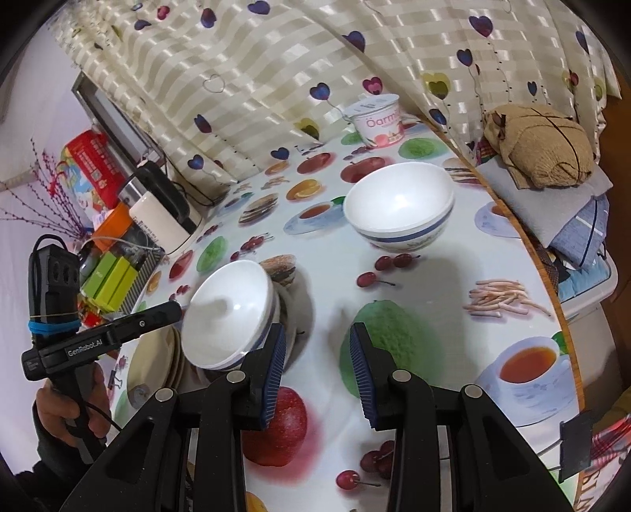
If I drew a straight line from point 170,357 to point 287,62, how long would it be in centimetres? Roughly is fine. Tell me briefly.
Answer:
I get 61 cm.
Of point 170,357 and point 305,433, which one is farther from the camera? Tell me briefly.
Answer:
It's point 170,357.
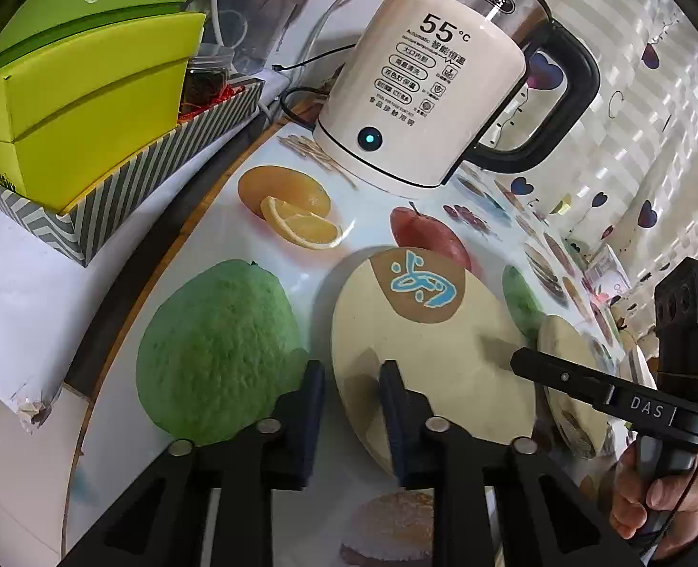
If I drew a straight line from point 345,270 to point 452,494, how long would it be in centimetres? Roughly is fine. Tell me briefly.
Answer:
I get 14 cm.
Of point 140,399 and point 241,283, which one is farther from the camera? Tell me briefly.
Answer:
It's point 241,283.
